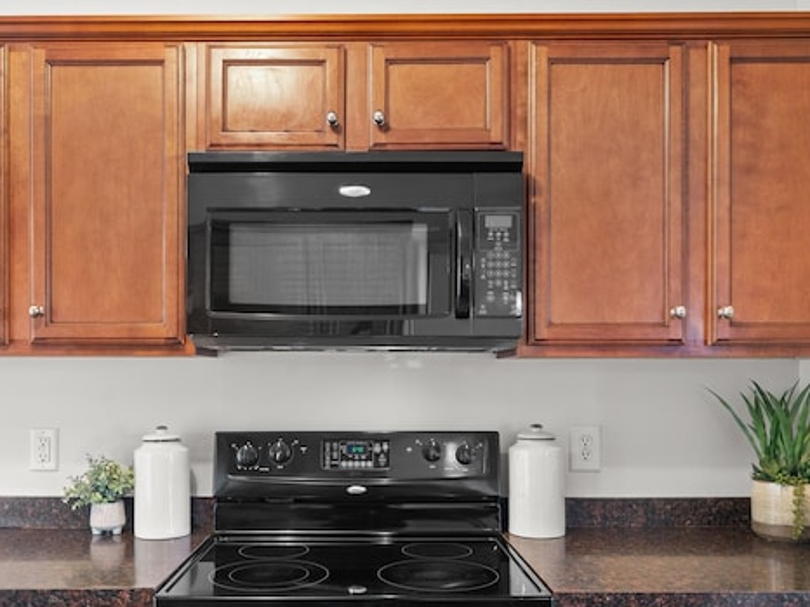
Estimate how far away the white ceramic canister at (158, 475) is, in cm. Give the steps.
Edge pixels: (161, 425), (162, 540)
Physical span ≈ 28.7 cm
Span in pixels = √((162 - 161)² + (540 - 425)²) = 115 px
Focal length ≈ 760 px
Distance = focal length · physical span / span in pixels = 760 · 28.7 / 115 = 189.7 cm
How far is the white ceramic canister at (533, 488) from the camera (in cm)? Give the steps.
Edge pixels: (537, 423), (536, 539)
Physical span ≈ 29.2 cm
Span in pixels = √((537 - 536)² + (539 - 423)²) = 116 px
Distance = focal length · physical span / span in pixels = 760 · 29.2 / 116 = 191.3 cm
